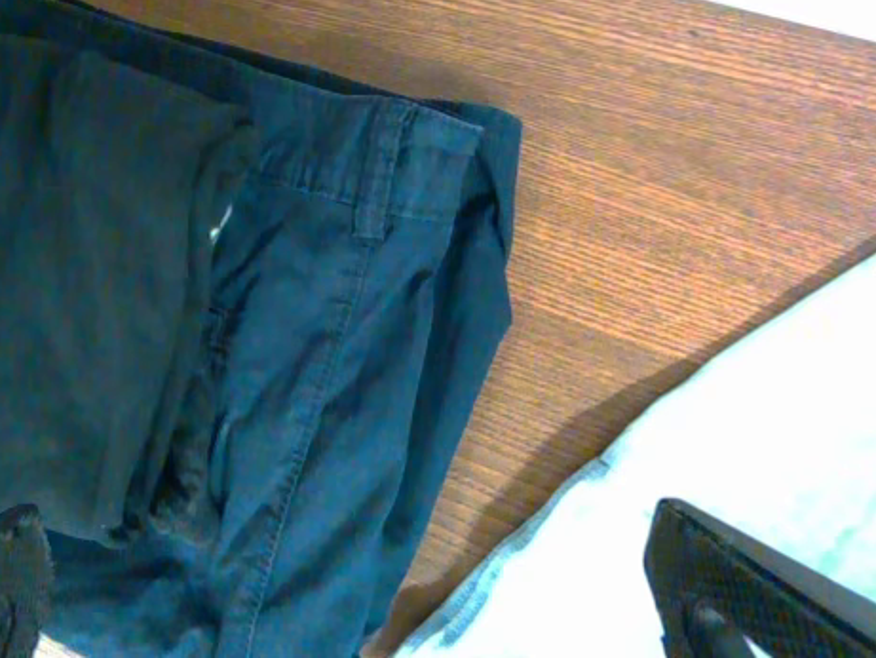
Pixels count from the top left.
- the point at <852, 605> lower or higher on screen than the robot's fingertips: Lower
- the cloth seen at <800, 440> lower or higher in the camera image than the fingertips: Higher
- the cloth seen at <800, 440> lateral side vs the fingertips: Right
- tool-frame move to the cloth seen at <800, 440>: 17.4 cm right, 7.5 cm down, 12.2 cm forward
